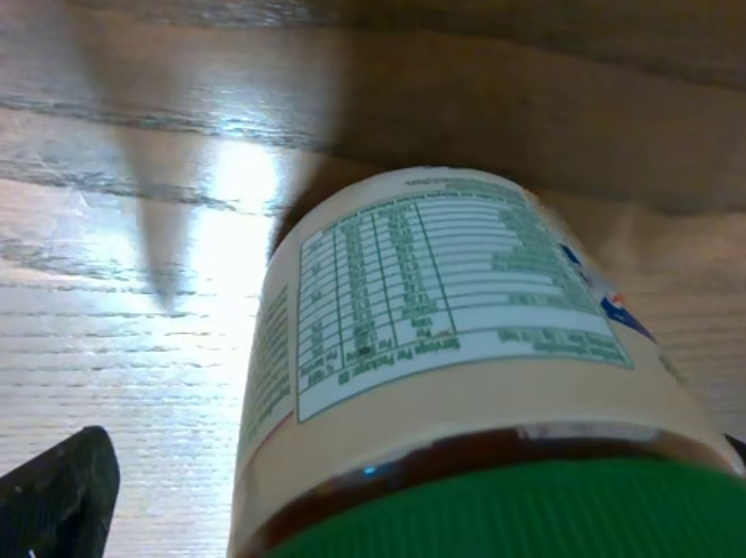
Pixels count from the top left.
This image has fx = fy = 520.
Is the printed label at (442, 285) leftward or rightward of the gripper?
right
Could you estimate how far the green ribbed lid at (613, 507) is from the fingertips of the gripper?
0.057 meters
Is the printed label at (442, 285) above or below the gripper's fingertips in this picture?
above
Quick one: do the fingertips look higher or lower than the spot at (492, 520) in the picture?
higher
